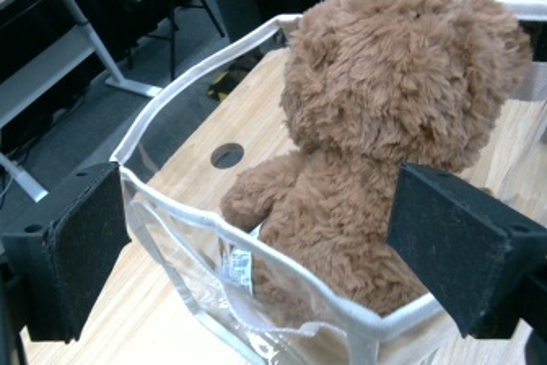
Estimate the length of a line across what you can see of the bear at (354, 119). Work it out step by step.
Physical size ≈ 11.9 cm
Edge pixels: (286, 88), (463, 169)
Apparent size = √((463 − 286)² + (169 − 88)²) = 195 px
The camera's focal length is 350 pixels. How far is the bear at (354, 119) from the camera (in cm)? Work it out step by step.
Depth = focal length × physical size / apparent size = 350 × 11.9 / 195 = 21.4 cm
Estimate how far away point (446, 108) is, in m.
0.184
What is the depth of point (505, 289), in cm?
7.0
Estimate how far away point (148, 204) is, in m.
0.216
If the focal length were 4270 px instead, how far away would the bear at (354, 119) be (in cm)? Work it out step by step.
Depth = focal length × physical size / apparent size = 4270 × 11.9 / 195 = 260.6 cm
